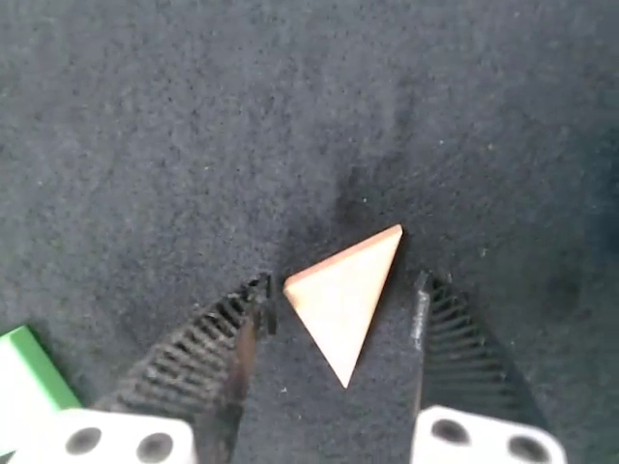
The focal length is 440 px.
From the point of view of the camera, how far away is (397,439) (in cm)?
14.3

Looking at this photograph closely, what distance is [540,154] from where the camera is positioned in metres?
0.11

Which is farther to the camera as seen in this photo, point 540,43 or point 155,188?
point 155,188

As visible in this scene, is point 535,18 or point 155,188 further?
point 155,188

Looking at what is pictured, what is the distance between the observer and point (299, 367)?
139 millimetres

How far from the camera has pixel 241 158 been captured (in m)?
0.12

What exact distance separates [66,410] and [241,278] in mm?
75

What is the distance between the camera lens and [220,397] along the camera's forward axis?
8.4 cm

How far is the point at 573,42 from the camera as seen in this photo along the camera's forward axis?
10.1 centimetres

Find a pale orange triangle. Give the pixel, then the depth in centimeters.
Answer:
(344, 290), 12.3 centimeters

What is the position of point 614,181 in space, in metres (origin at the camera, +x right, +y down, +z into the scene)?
(0.078, -0.011, 0.110)

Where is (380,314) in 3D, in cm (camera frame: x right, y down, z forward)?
(2.3, 2.6, 13.0)

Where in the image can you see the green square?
(24, 388)

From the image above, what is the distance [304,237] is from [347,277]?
0.02 metres

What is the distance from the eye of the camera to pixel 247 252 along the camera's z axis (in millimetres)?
128

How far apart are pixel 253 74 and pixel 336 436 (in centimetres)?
11.5

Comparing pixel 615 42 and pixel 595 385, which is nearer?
pixel 615 42

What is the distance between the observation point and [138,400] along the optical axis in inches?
3.23

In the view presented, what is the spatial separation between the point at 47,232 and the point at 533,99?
0.14 metres
